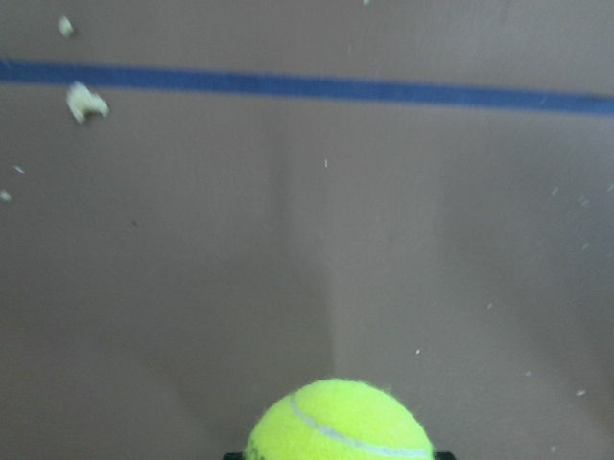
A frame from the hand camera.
Question: Let me know the depth of the surface at (342, 110). Report lengths in cm. Roughly is fine. Just the number.
Answer: 22

Question: i need the depth for the surface at (444, 105)
Report lengths in cm. Roughly is fine. Just the number.
Answer: 23

Question: Find the distance between the surface at (140, 102) and the camera. Report lengths in cm. Roughly is fine. Just the number.
Answer: 22

Question: How far does the camera sit from the surface at (598, 236)? Report lengths in cm. Roughly is fine. Just the number.
Answer: 23

Question: Camera distance of the surface at (579, 135)? Report lengths in cm. Roughly is fine. Just the number.
Answer: 23

Question: Looking at this photo, what's the depth of the surface at (85, 43)? Report lengths in cm. Roughly is fine. Just the number.
Answer: 22

Question: Where along the depth axis is the surface at (486, 297), counting from the camera? Report lengths in cm. Roughly is fine. Just the number.
Answer: 23

